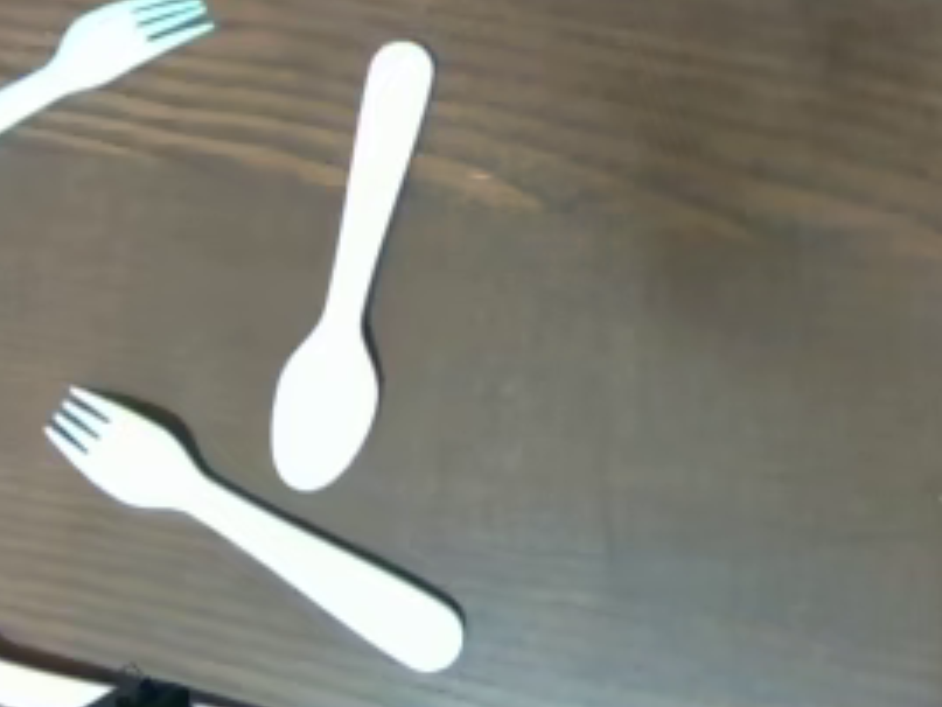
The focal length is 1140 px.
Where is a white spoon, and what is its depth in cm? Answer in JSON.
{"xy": [327, 386], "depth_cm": 38.8}
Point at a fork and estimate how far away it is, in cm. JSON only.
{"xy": [138, 26], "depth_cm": 41.1}
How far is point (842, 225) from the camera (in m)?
0.400
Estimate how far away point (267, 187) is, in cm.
40.3
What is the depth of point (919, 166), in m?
0.404
